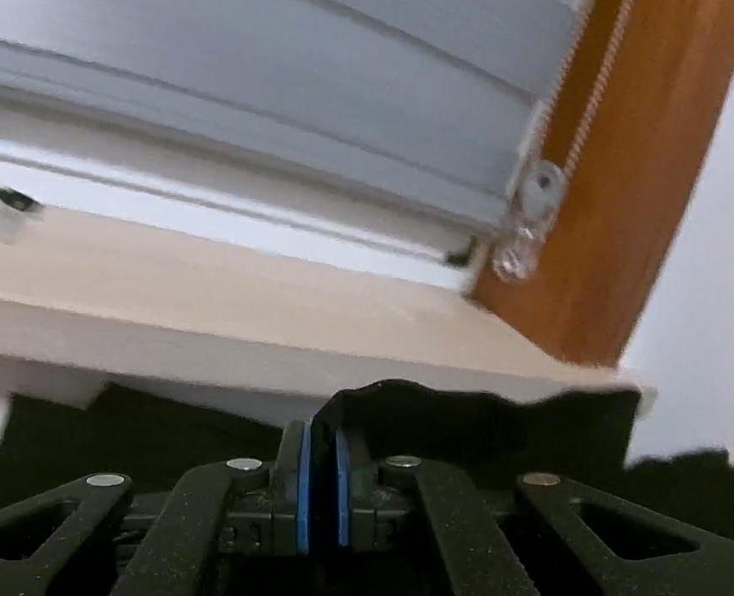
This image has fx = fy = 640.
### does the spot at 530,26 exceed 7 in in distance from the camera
Yes

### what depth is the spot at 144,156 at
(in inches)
13.4 in, roughly.

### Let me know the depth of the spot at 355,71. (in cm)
It's roughly 36.9 cm from the lens.

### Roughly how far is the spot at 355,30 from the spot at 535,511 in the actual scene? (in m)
0.334 m

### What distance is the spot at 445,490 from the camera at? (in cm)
9.4 cm or so.

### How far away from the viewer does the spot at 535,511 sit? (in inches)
Roughly 3.4 in from the viewpoint.

